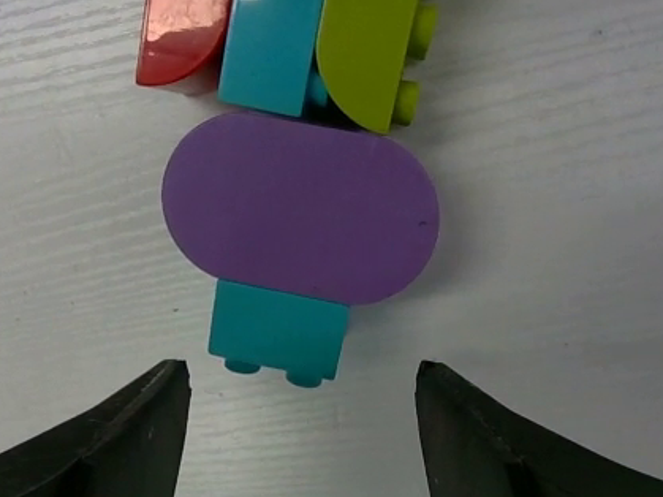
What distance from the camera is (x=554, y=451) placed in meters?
0.089

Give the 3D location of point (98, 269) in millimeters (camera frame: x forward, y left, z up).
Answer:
(178, 68, -6)

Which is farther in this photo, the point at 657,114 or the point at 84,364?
the point at 84,364

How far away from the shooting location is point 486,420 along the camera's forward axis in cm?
10.3

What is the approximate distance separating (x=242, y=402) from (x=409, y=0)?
11.6 centimetres

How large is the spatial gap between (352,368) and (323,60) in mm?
85

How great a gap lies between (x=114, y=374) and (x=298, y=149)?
95 millimetres

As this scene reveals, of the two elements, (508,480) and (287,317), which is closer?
(508,480)

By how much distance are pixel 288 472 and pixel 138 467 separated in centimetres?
8.8

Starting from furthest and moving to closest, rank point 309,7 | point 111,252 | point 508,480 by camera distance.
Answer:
point 111,252 → point 309,7 → point 508,480

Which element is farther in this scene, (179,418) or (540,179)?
(540,179)

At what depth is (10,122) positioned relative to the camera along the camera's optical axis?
173mm

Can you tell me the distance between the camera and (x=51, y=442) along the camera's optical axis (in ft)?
0.299

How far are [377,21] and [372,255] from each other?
0.049m

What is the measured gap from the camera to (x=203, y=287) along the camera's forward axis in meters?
0.176

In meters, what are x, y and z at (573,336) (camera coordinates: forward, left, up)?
(0.169, -0.065, -0.024)

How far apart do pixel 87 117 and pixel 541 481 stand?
0.484 feet

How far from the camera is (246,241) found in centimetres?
14.2

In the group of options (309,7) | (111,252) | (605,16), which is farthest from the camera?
(111,252)

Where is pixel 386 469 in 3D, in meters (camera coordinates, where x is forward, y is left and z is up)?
(0.180, -0.016, -0.065)

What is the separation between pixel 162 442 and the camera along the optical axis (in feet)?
0.398

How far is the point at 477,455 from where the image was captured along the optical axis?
95mm

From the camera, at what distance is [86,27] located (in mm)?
166
